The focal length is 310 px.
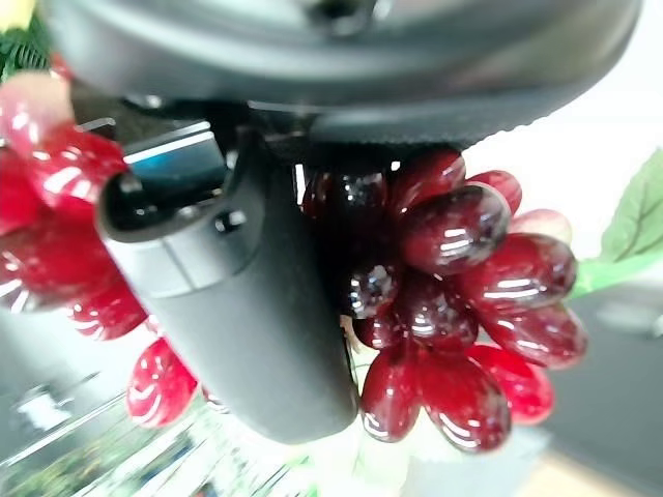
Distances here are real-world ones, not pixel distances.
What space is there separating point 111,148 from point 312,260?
0.171 ft

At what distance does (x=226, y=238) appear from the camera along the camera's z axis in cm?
5.0

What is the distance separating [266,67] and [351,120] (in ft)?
0.057

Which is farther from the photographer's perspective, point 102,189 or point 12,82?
point 12,82

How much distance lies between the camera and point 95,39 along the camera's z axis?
0.039 m

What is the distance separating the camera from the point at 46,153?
0.071 metres

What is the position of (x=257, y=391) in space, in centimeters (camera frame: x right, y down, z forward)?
(-1.6, 3.1, 7.0)

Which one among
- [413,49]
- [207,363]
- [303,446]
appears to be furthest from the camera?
[303,446]

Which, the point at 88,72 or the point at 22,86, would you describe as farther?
the point at 22,86

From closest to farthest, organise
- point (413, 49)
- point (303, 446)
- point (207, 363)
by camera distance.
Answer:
1. point (413, 49)
2. point (207, 363)
3. point (303, 446)

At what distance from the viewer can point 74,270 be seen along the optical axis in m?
0.078

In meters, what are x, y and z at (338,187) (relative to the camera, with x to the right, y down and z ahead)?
(0.002, -0.018, 0.079)

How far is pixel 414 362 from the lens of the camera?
0.327 feet

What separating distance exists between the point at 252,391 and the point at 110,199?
0.048m

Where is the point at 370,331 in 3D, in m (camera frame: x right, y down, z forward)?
(0.012, 0.023, 0.095)

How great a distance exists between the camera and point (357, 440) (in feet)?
0.484

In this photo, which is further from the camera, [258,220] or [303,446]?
[303,446]

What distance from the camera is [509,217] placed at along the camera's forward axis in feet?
0.248

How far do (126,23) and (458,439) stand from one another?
114 mm

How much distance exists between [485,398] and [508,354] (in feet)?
0.064

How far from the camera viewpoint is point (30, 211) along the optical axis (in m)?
0.074

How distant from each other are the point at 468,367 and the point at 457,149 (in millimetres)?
66

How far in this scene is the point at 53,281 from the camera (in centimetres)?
7.4
